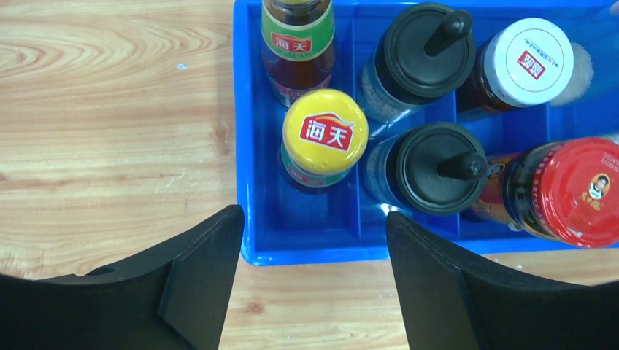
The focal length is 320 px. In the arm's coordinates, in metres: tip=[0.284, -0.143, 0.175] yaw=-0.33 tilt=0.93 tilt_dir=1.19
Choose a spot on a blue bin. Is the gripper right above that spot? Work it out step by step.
Blue bin: pixel (306, 229)
Spot straight below the gripper: (304, 206)
Gap right in the picture ~ 0.002 m
Gap up in the picture ~ -0.022 m
Picture right, in the arm's axes = (cos(yaw), sin(yaw)) = (cos(-0.33), sin(-0.33)) = (0.946, -0.324)
Picture up, in the arm's axes = (-sin(yaw), cos(yaw)) = (0.324, 0.946)
Move = gap right * picture right + gap up * picture up = 0.002 * (0.946, -0.324) + (-0.022) * (0.324, 0.946) = (-0.005, -0.021) m
Target = tip + move = (0.284, -0.143) + (-0.005, -0.021) = (0.279, -0.164) m
Distance to move = sqrt((-0.005)**2 + (-0.021)**2) = 0.022 m
Lined up (within 0.02 m)? 0.022 >= 0.02, so no
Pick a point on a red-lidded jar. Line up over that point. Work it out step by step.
Red-lidded jar: pixel (549, 196)
Spot straight below the gripper: (304, 206)
Gap right in the picture ~ 0.138 m
Gap up in the picture ~ 0.013 m
Picture right, in the arm's axes = (cos(yaw), sin(yaw)) = (cos(-0.33), sin(-0.33)) = (0.946, -0.324)
Picture up, in the arm's axes = (-sin(yaw), cos(yaw)) = (0.324, 0.946)
Move = gap right * picture right + gap up * picture up = 0.138 * (0.946, -0.324) + 0.013 * (0.324, 0.946) = (0.135, -0.032) m
Target = tip + move = (0.284, -0.143) + (0.135, -0.032) = (0.419, -0.175) m
Distance to move = sqrt(0.135**2 + (-0.032)**2) = 0.139 m
Lined up before moving (within 0.02 m)? 0.139 >= 0.02, so no
